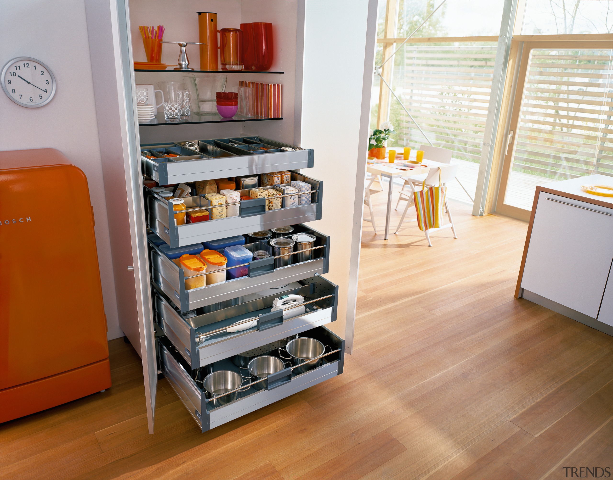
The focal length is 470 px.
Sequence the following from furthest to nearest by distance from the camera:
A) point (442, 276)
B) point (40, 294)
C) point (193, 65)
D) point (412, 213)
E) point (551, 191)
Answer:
point (412, 213) > point (442, 276) > point (551, 191) > point (193, 65) > point (40, 294)

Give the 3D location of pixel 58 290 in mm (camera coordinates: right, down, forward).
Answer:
(-1055, 214, 1979)

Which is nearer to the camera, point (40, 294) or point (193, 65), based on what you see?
point (40, 294)

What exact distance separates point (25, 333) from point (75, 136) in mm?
947

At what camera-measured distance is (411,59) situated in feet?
20.5

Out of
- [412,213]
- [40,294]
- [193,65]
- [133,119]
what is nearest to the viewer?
[133,119]

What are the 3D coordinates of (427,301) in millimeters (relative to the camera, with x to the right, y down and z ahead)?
(877, 446, 3367)

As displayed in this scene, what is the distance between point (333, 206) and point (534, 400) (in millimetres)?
1421

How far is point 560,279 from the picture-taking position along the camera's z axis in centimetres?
315

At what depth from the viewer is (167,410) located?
2.19m

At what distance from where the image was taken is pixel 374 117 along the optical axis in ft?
22.9

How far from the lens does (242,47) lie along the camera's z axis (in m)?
2.23

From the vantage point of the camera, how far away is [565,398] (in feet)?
7.84

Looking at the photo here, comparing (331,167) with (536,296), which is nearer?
(331,167)

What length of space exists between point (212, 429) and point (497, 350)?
172 centimetres

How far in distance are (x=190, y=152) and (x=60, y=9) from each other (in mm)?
882

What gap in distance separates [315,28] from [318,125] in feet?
1.39

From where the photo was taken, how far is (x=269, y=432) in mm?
2078

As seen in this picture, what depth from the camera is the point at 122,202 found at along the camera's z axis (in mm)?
2082

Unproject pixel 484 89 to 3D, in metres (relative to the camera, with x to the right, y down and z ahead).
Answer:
(2.04, -1.74, 5.36)

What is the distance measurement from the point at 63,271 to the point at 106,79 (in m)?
0.82

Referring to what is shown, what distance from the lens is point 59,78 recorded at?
216 cm

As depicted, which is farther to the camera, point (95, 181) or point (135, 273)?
point (95, 181)
